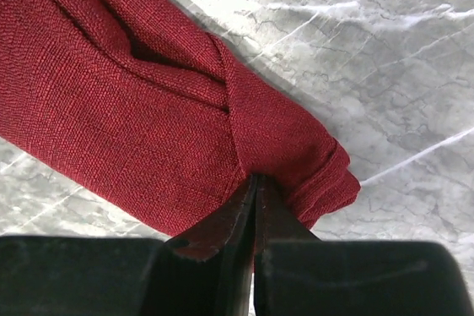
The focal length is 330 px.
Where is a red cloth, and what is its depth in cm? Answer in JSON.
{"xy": [115, 91], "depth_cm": 11.9}
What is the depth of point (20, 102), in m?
0.119
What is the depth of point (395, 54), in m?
0.128
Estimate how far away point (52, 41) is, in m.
0.111
